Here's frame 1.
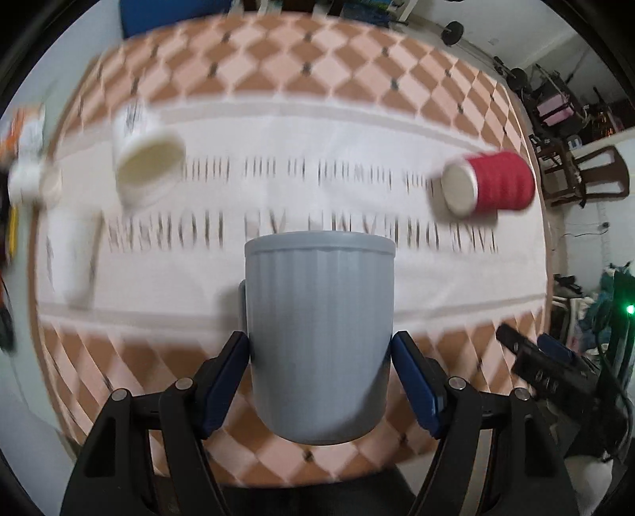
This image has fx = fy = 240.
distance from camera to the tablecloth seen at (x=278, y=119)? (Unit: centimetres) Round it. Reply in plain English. 22 cm or so.
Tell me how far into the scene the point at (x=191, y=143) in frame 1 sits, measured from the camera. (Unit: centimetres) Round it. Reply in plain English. Roughly 21 cm from the viewpoint.
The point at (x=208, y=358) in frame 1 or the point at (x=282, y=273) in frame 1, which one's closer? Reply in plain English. The closer one is the point at (x=282, y=273) in frame 1.
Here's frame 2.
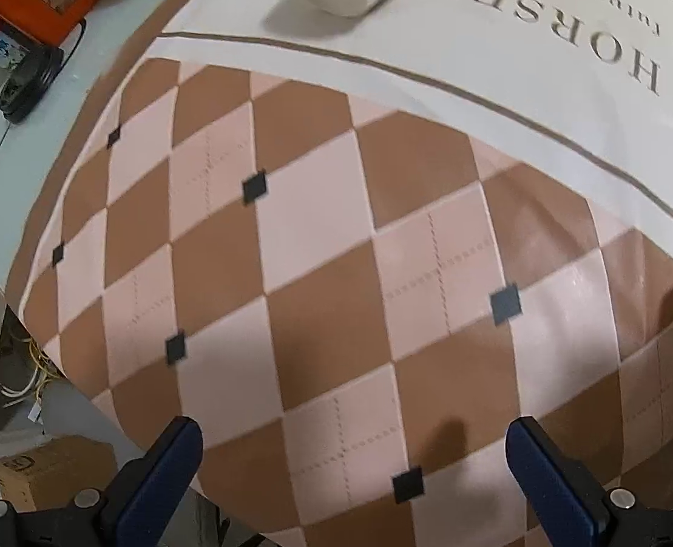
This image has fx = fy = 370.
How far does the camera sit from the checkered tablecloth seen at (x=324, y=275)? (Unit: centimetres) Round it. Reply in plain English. Looks like 15 cm.
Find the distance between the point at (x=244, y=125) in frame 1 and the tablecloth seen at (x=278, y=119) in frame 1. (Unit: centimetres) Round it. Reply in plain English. ~4 cm
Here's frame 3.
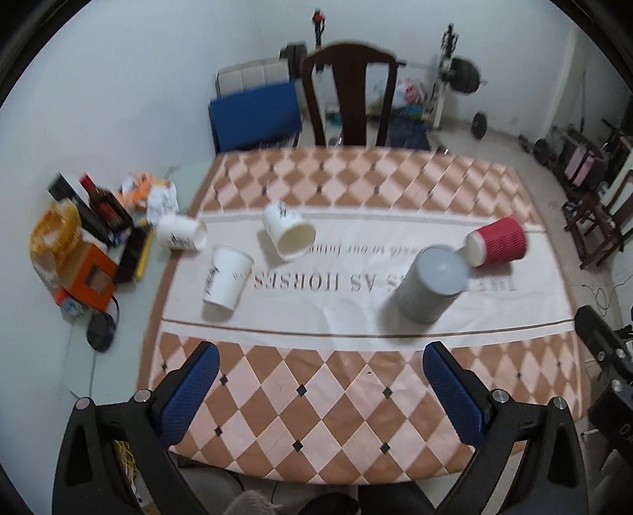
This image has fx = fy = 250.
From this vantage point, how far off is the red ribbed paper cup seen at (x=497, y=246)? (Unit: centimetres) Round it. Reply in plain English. It's roughly 34 cm from the lens.
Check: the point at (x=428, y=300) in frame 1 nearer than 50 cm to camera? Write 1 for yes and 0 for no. 1
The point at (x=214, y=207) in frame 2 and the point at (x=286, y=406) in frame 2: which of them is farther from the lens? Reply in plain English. It would be the point at (x=214, y=207) in frame 2.
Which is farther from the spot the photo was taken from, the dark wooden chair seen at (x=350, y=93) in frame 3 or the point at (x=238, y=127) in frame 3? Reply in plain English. The more distant is the point at (x=238, y=127) in frame 3.
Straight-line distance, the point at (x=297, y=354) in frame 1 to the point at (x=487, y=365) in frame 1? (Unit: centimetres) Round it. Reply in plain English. Straight line: 33 cm.
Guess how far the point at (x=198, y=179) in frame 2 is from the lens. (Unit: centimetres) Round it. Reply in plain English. Roughly 17 cm from the viewpoint.
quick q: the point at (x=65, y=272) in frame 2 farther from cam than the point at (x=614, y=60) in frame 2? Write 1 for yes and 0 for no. 1
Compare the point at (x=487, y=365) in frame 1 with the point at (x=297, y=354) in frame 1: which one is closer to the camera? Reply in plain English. Should be the point at (x=297, y=354) in frame 1.
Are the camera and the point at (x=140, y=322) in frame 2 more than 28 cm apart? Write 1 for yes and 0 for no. 0
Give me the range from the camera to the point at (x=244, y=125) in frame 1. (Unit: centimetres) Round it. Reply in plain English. Depth: 22 cm.
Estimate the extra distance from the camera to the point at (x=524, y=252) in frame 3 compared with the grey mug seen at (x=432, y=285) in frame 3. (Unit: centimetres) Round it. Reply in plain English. The point at (x=524, y=252) in frame 3 is farther by 6 cm.
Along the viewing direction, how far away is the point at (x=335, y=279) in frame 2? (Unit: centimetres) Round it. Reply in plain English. Roughly 15 cm from the viewpoint.
